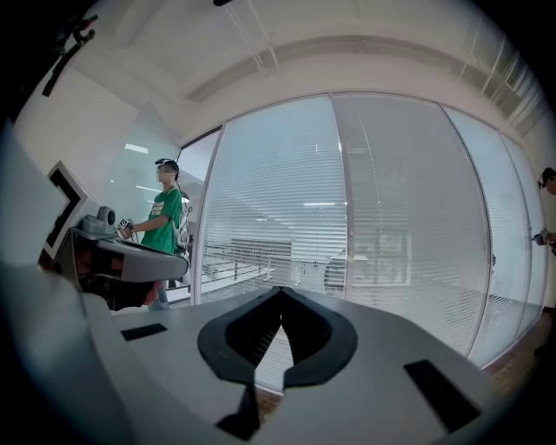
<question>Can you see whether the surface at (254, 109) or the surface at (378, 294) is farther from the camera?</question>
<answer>The surface at (254, 109)</answer>
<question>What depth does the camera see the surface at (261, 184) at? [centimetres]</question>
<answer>82.9 centimetres</answer>
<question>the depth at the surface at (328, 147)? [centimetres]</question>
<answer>72.5 centimetres</answer>
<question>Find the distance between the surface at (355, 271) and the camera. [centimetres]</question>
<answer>55.0 centimetres</answer>
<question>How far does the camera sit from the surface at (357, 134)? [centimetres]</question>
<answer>67.5 centimetres</answer>
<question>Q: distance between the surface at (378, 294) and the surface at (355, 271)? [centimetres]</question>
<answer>16.4 centimetres</answer>
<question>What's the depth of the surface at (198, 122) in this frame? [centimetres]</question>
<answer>122.1 centimetres</answer>
